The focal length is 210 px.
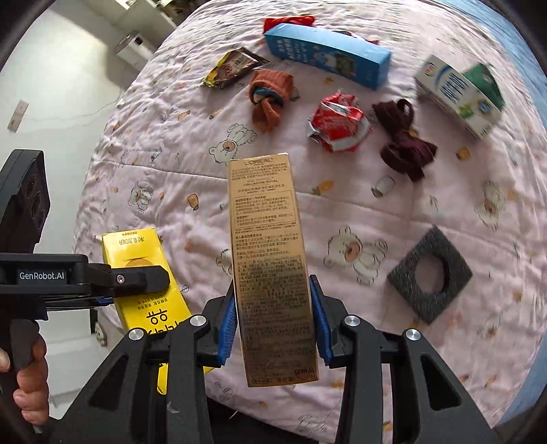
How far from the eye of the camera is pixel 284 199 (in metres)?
0.105

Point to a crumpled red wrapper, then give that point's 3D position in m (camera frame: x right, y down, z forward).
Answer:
(338, 125), at (0.054, -0.085, 0.150)

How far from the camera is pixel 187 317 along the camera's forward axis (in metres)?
0.130

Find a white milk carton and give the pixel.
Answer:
[458,92]

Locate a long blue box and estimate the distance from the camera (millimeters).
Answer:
(328,56), 190 millimeters

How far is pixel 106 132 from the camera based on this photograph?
35.6 centimetres

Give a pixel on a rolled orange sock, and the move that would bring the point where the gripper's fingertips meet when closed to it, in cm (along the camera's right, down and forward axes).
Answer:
(270, 97), offset (-0.3, -18.2, 7.0)

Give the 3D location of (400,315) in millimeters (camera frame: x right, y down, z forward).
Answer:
(123, 82, 162)

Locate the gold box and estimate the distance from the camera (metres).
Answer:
(270, 260), 0.097 metres

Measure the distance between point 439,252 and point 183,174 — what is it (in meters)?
0.307

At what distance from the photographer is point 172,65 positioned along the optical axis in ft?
1.092

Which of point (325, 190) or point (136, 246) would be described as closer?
point (136, 246)

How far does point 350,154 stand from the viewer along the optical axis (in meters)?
0.197

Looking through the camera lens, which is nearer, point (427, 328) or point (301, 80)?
point (427, 328)

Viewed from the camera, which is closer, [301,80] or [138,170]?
[301,80]

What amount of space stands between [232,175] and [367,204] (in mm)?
137

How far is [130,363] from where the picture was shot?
0.047m

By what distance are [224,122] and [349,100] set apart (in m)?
0.161

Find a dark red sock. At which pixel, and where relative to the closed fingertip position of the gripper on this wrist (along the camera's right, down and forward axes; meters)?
(403, 140), offset (0.127, -0.123, 0.033)

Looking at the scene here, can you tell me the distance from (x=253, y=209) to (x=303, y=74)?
24.2 centimetres

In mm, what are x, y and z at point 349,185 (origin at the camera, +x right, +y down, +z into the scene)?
(76, -44, 195)

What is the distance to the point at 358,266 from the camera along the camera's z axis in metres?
0.183

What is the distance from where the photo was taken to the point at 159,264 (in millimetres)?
139
